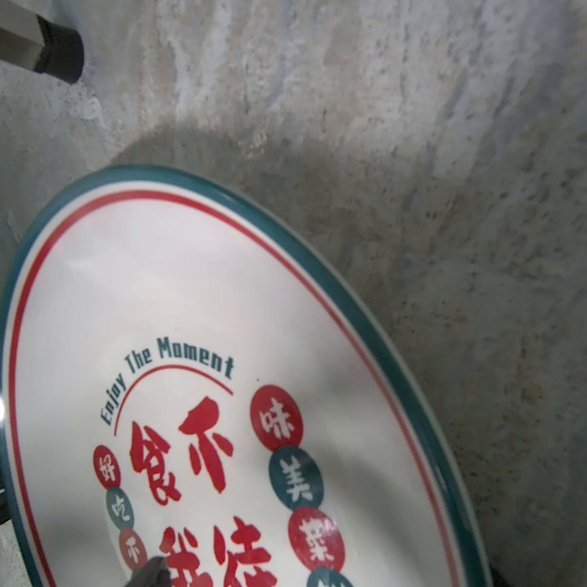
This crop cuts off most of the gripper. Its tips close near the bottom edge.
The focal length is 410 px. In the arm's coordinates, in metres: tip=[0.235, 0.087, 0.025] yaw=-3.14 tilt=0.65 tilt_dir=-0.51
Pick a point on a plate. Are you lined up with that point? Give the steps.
Plate: at (220, 433)
Going straight down, the gripper lands at: (332, 550)
Error right in the picture ≈ -0.039 m
Error up in the picture ≈ 0.021 m
Picture right, in the arm's axes = (cos(yaw), sin(yaw)) = (cos(-3.14), sin(-3.14)) = (-1.000, -0.002)
Picture up, in the arm's axes = (-sin(yaw), cos(yaw)) = (0.002, -1.000)
Move = error right · picture right + error up · picture up = -0.039 · (-1.000, -0.002) + 0.021 · (0.002, -1.000) = (0.039, -0.021) m
Target = tip + move = (0.235, 0.087) + (0.039, -0.021) = (0.274, 0.066) m
Length of the move = √(0.039² + (-0.021)²) = 0.044 m
Lined up (within 0.02 m)? 0.044 ≥ 0.02, so no
